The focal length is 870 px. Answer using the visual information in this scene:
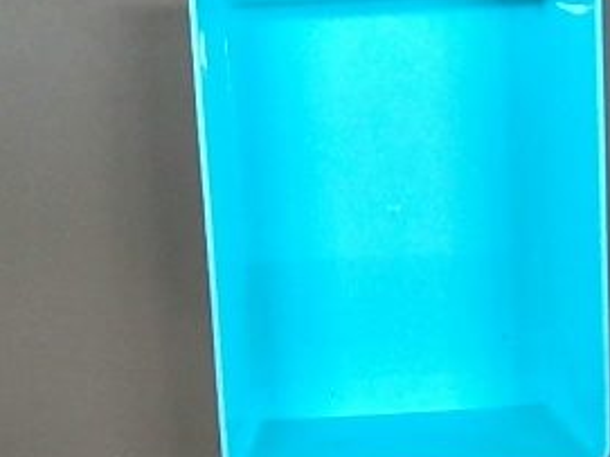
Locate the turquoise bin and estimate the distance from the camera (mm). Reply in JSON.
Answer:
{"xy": [210, 203], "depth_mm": 504}

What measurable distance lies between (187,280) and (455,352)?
0.199 meters

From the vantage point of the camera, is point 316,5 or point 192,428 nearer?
point 316,5

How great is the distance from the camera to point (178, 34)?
611 millimetres

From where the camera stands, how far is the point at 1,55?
615mm

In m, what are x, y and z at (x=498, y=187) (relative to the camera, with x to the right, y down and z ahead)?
(0.136, -0.028, 0.610)

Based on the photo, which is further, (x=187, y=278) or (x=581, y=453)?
(x=187, y=278)

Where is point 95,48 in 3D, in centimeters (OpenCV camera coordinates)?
(-14.6, -12.6, 61.3)

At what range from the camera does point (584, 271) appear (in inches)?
20.49

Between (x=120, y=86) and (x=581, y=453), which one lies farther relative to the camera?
(x=120, y=86)

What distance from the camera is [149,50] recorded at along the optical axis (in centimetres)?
61.3

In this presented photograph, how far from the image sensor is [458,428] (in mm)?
591

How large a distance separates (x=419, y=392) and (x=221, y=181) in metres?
0.217

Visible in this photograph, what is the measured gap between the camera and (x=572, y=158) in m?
0.528

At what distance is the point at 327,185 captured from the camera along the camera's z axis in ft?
2.013

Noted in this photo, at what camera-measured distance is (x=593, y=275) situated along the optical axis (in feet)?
1.669

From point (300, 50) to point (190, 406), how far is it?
0.880 ft

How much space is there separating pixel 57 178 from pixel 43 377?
14.5 centimetres
